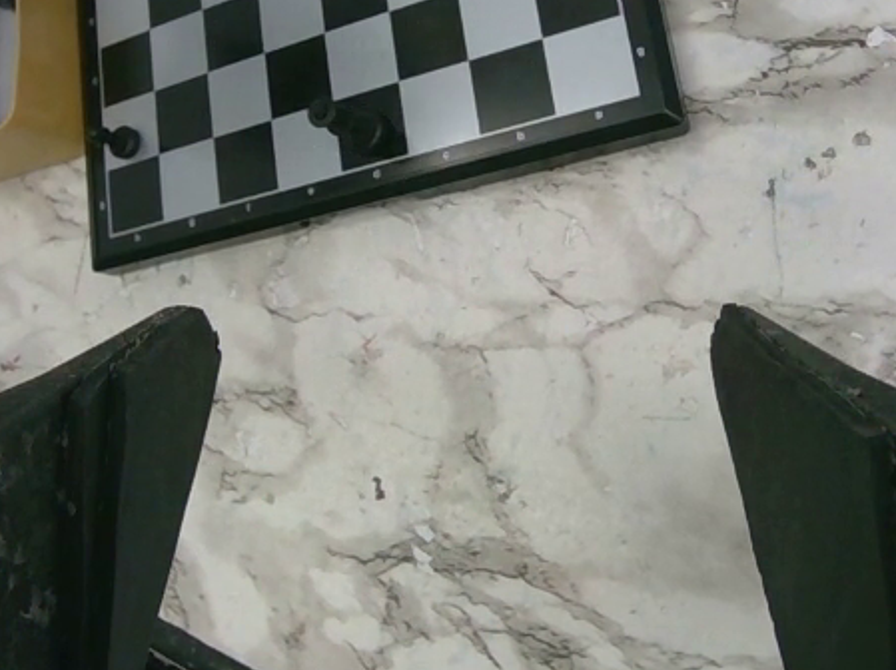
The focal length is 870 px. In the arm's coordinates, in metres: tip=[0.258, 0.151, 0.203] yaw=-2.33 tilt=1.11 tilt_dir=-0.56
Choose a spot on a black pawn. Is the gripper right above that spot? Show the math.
Black pawn: pixel (364, 128)
Going straight down, the gripper lands at: (665, 359)
Error right in the picture ≈ -0.114 m
Error up in the picture ≈ 0.094 m
Picture right, in the arm's axes = (cos(yaw), sin(yaw)) = (cos(-2.33), sin(-2.33)) = (-0.688, -0.725)
Picture up, in the arm's axes = (-sin(yaw), cos(yaw)) = (0.725, -0.688)
Move = error right × picture right + error up × picture up = -0.114 × (-0.688, -0.725) + 0.094 × (0.725, -0.688) = (0.147, 0.018) m
Goal = tip + move = (0.258, 0.151) + (0.147, 0.018) = (0.405, 0.169) m
Distance to move = √(0.147² + 0.018²) = 0.148 m
Lined up (within 0.02 m)? 0.148 ≥ 0.02, so no
